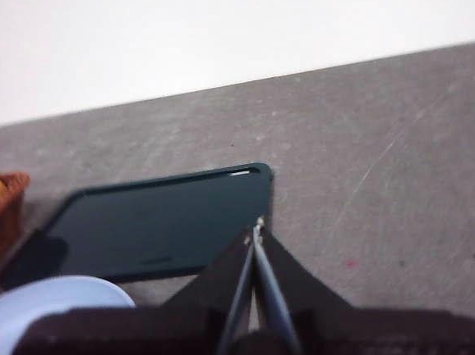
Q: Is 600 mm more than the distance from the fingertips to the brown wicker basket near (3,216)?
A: yes
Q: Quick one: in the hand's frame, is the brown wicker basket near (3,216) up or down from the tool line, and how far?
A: down: 118 mm
